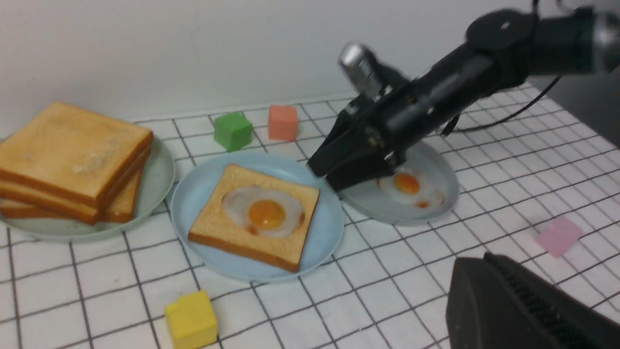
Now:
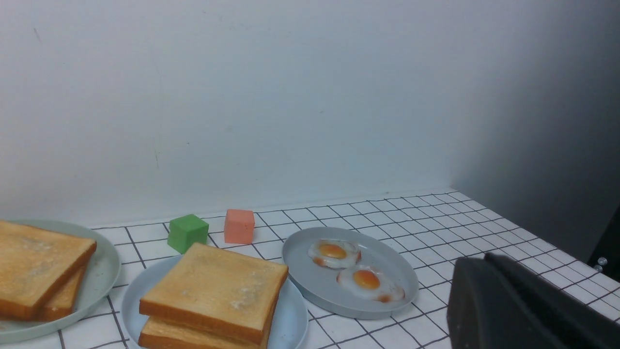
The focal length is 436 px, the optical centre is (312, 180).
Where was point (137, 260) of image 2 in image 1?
[187, 156]
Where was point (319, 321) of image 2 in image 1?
[357, 225]
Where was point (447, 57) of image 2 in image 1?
out of view
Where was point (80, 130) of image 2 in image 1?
[119, 25]
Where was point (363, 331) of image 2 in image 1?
[398, 237]
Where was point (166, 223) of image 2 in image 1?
[212, 116]
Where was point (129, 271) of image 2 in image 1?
[181, 168]
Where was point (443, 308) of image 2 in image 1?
[481, 216]
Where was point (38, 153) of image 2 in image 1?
[82, 50]
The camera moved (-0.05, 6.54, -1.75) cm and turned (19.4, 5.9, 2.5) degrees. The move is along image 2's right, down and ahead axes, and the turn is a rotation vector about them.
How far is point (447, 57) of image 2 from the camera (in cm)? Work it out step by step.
Match in image 1: out of view, so can't triangulate
Estimated depth ≈ 81.8 cm
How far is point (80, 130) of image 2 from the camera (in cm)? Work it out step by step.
Match in image 1: (119, 25)
Lens distortion: small
With the camera's turn undone = (119, 25) rotated by (-19.4, -5.9, -2.5) degrees = (72, 184)
Parallax in y = 184 - 130 = 54 px
Pixels from centre = 184 - 180 = 4 px
Depth = (focal length * move down - pixels from centre * move ahead) / parallax = (436 * 6.54 - 4 * (-1.75)) / 54 = (2851.44 - (-7)) / 54 = 2858.44 / 54 = 52.9 cm
